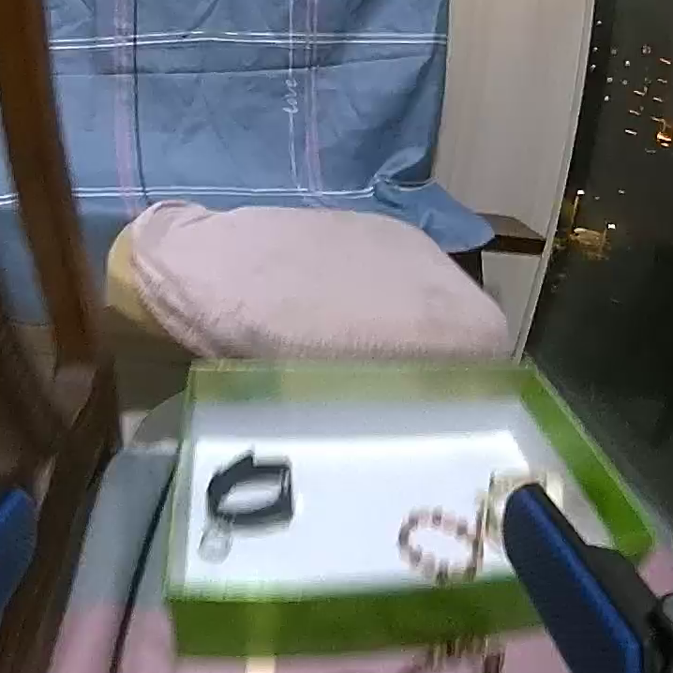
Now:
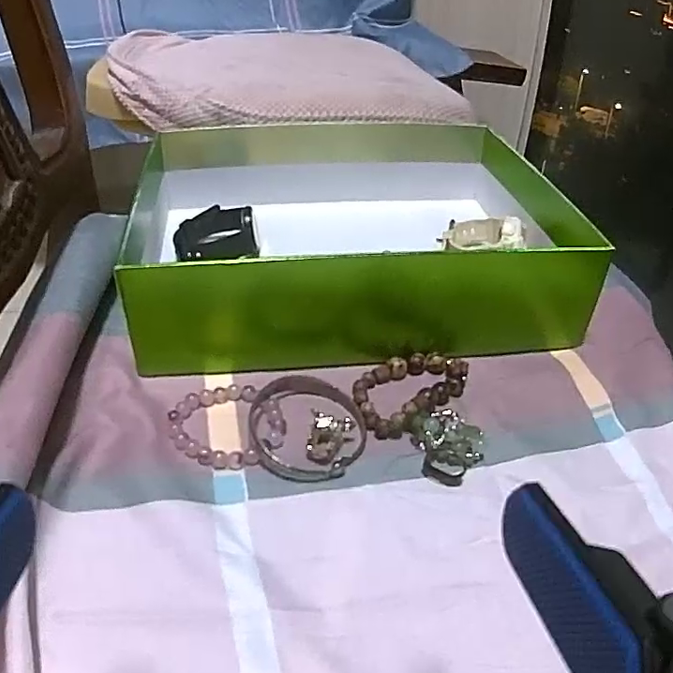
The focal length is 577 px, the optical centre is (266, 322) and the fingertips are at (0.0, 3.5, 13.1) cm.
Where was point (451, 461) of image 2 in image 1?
out of view
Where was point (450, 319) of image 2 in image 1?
[488, 602]
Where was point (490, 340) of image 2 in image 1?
[526, 622]
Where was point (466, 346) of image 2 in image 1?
[503, 623]
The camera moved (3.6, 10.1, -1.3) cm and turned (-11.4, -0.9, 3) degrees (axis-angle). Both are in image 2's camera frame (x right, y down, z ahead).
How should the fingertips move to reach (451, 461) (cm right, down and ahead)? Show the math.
Same point in image 1: out of view, so can't triangulate
Depth ≈ 26.1 cm
Right of the camera ≈ 8.9 cm
Down from the camera ≈ 6.7 cm
Offset = (right, down, depth) - fingertips = (8.9, 6.7, 26.1) - (0.0, 3.5, 13.1) = (8.9, 3.2, 13.0) cm
Between the fingers? no
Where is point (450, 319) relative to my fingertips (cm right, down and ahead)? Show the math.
Same point in image 1: (488, 602)
Lens distortion: too large to triangulate
Depth ≈ 30.5 cm
Right of the camera ≈ 10.1 cm
Down from the camera ≈ -0.2 cm
Offset = (right, down, depth) - fingertips = (10.1, -0.2, 30.5) - (0.0, 3.5, 13.1) = (10.1, -3.7, 17.4) cm
Between the fingers? no
